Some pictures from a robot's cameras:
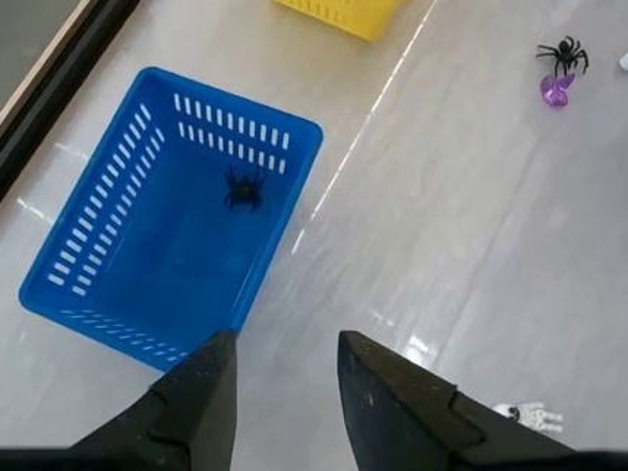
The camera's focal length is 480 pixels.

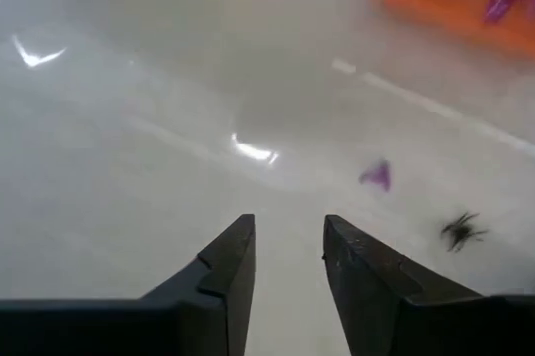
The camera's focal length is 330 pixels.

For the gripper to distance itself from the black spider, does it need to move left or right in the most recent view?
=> left
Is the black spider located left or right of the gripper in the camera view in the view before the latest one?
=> right
